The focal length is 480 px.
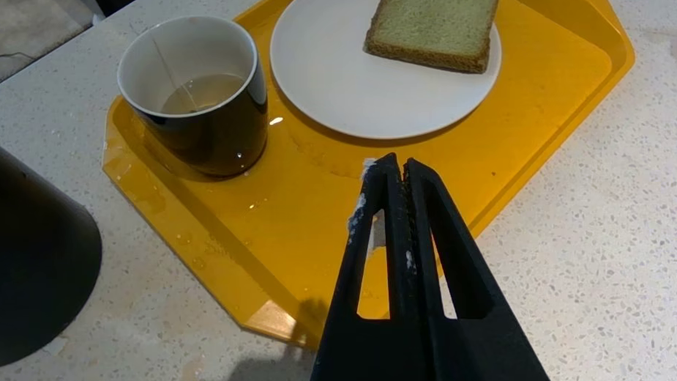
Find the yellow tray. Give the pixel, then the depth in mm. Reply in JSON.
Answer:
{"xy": [546, 62], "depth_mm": 425}

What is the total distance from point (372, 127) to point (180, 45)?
0.15 metres

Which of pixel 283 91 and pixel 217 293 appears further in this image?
pixel 283 91

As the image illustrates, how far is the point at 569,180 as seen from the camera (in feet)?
1.21

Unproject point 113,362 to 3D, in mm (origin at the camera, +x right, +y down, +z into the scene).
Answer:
(-147, 112, 317)

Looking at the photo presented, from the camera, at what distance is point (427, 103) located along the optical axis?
0.40m

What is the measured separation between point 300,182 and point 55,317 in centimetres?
18.8

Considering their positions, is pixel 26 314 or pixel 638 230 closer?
pixel 26 314

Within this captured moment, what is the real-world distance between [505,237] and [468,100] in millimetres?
120

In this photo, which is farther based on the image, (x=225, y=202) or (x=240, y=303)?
(x=225, y=202)

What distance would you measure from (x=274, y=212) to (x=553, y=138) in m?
0.23

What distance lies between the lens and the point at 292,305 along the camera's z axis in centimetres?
32.1

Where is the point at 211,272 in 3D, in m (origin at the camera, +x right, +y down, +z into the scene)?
(-0.082, 0.053, 0.316)

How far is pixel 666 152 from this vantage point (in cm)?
37.5

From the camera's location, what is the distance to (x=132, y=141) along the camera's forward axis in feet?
1.24

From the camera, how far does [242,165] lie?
14.50 inches

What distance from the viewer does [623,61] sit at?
40.8 centimetres

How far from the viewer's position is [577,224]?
0.35m
